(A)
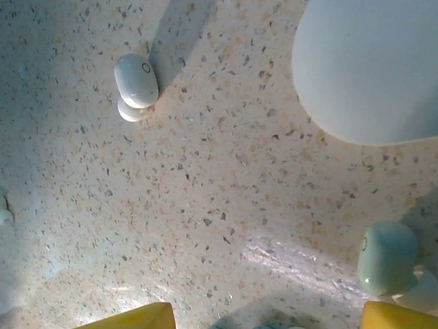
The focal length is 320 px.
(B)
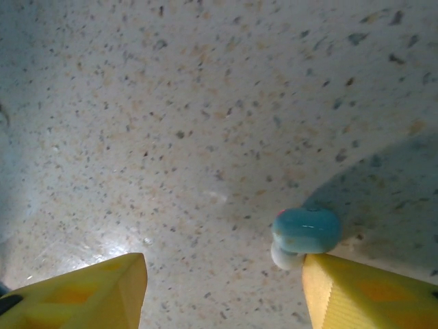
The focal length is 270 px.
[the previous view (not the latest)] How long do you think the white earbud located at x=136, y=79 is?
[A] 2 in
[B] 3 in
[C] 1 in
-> [C]
